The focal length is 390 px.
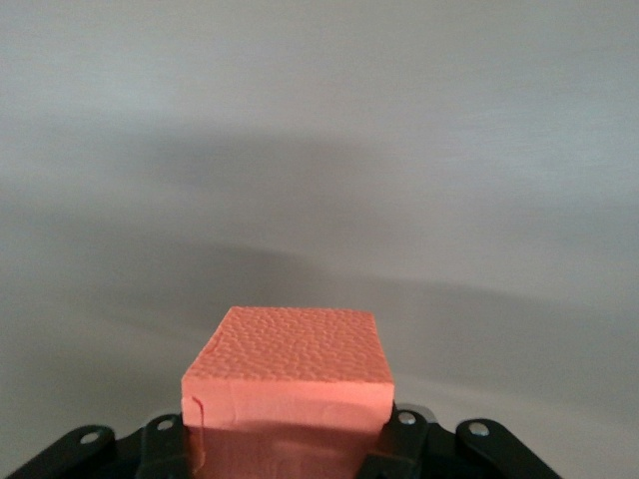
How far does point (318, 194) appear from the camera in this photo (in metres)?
0.248

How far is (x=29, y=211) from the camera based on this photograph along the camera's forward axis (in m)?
0.282

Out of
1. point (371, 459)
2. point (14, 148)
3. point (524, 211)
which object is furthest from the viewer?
point (14, 148)

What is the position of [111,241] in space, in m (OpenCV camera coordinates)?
(-0.153, 0.001, 0.279)

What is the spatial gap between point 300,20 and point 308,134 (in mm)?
65

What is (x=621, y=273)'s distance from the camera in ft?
0.757

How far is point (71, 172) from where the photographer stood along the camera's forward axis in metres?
0.270

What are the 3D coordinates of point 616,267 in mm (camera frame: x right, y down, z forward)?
(177, 16, 230)

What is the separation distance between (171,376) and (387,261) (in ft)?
0.625

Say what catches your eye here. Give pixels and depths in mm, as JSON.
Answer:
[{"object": "orange block", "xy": [289, 374], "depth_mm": 112}]

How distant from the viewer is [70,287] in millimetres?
293

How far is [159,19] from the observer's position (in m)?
0.238

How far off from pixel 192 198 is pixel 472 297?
197mm

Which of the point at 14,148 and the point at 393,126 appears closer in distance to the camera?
the point at 393,126

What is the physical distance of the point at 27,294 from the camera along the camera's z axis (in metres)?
0.300

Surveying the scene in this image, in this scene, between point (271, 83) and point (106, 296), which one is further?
point (106, 296)

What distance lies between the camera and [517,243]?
0.775 ft

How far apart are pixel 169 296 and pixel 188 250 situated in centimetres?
4.0
